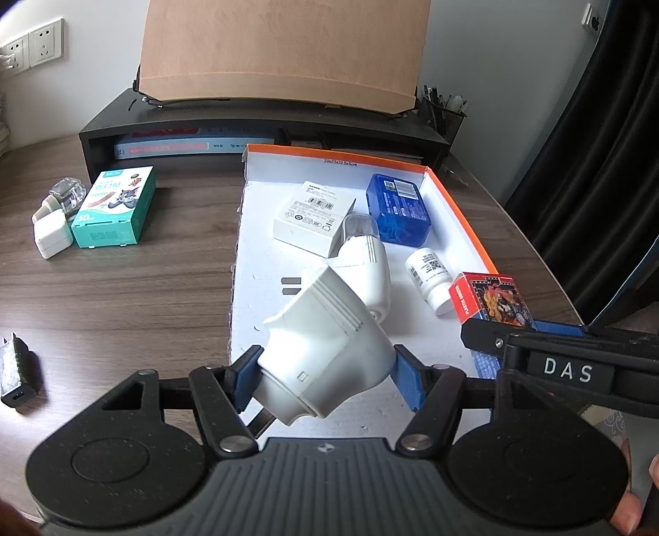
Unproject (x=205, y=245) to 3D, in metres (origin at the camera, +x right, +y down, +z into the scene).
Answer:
(-0.116, -0.034, 0.274)

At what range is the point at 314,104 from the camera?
0.368 m

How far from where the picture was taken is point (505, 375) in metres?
0.086

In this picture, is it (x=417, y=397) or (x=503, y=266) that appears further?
(x=503, y=266)

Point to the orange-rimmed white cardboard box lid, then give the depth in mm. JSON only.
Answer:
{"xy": [457, 215], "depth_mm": 310}

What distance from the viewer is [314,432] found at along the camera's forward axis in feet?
0.606

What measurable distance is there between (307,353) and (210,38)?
40.1 cm

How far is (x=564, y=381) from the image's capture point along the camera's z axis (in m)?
0.084

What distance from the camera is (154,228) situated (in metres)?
0.275

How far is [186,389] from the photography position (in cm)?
8.9

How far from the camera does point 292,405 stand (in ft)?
0.386

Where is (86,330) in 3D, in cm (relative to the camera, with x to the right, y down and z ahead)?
(-19.5, 4.0, 18.8)

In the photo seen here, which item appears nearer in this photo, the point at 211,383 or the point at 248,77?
the point at 211,383

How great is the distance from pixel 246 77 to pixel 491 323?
377mm

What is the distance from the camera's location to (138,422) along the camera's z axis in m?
0.060

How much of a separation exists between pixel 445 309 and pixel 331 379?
17.7 cm

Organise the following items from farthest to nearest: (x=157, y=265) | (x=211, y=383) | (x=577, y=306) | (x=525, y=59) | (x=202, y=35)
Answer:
(x=577, y=306)
(x=525, y=59)
(x=202, y=35)
(x=157, y=265)
(x=211, y=383)

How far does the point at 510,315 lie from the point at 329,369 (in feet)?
0.444
